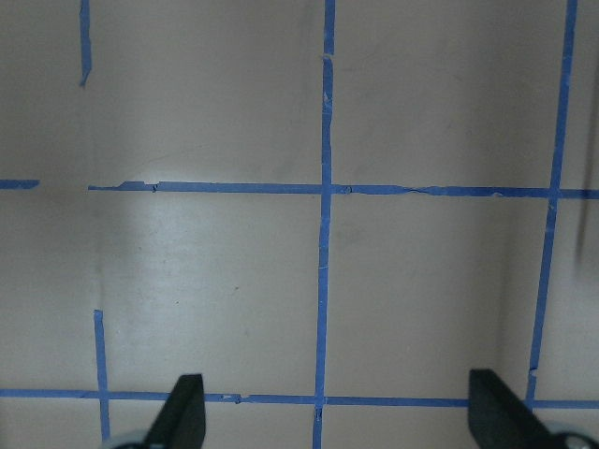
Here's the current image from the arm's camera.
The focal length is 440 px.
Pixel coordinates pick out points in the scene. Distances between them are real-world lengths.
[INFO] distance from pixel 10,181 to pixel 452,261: 47.5 centimetres
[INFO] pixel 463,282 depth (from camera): 46.9 centimetres
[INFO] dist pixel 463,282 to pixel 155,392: 36.4 centimetres
